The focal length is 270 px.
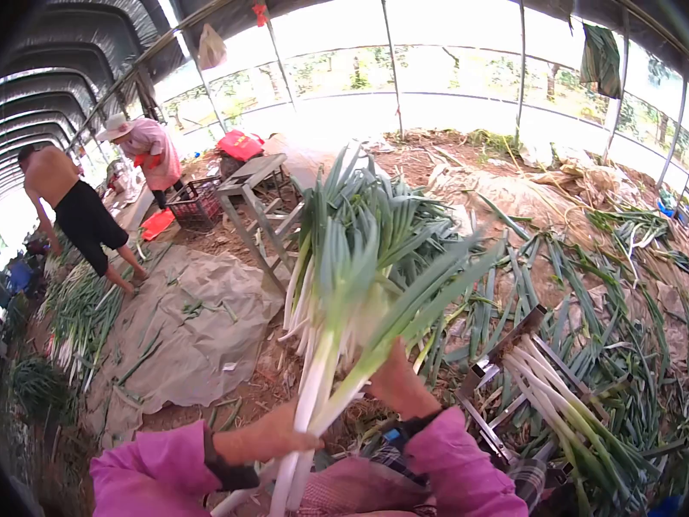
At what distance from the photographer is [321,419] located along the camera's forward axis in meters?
0.307

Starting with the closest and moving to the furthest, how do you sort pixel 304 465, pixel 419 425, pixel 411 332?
1. pixel 304 465
2. pixel 419 425
3. pixel 411 332

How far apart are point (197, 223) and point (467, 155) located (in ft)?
7.214

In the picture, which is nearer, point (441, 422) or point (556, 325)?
point (441, 422)

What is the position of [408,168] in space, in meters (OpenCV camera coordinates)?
(0.467, -0.664, 1.833)

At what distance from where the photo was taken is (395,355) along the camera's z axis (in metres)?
0.349

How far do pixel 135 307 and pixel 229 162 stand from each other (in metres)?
1.257

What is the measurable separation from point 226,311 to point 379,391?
1.103 metres

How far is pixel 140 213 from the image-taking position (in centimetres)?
218.5

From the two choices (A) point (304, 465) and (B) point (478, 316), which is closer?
(A) point (304, 465)

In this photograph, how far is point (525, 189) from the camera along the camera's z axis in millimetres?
1387

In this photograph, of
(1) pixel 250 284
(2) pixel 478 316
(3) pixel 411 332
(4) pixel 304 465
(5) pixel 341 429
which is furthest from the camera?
(1) pixel 250 284

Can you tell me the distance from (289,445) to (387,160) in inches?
79.09

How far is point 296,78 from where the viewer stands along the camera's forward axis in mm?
4329

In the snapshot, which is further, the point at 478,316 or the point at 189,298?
the point at 189,298

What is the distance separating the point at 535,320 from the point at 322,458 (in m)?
0.827

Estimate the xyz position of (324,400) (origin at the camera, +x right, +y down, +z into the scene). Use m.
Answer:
(-0.029, 0.199, 0.334)

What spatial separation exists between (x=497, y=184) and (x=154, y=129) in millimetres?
2472

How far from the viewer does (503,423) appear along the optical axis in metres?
0.653

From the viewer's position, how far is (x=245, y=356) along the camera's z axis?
3.467 ft

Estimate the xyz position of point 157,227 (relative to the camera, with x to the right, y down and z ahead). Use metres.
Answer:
(-1.761, -0.308, 2.027)

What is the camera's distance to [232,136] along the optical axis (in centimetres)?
181.4

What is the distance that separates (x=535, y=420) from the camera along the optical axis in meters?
0.605
